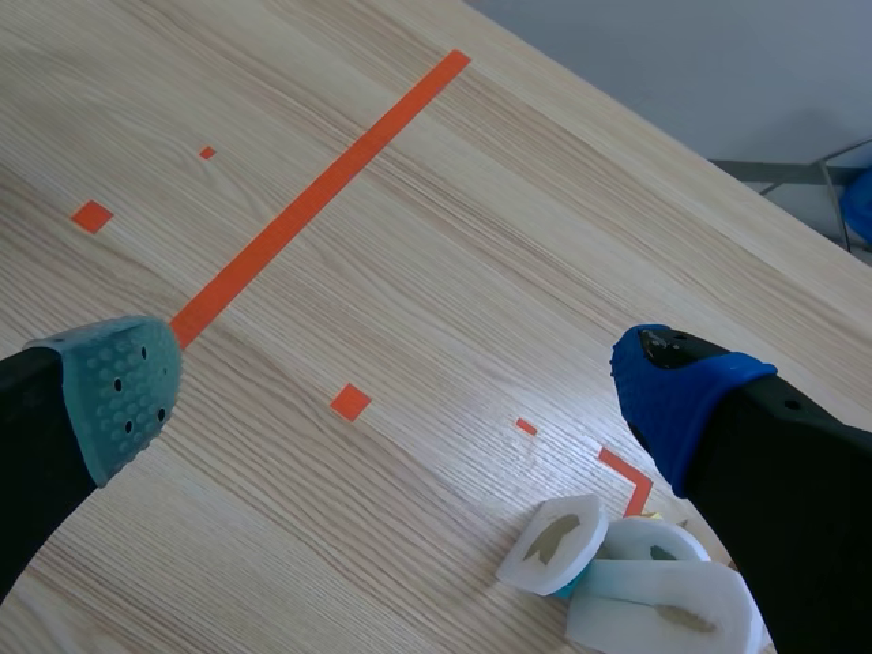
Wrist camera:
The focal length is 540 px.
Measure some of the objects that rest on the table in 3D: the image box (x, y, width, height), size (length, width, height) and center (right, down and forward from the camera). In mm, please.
white plastic container: [496, 495, 112, 100]; [58, 17, 87]; [63, 124, 303] mm

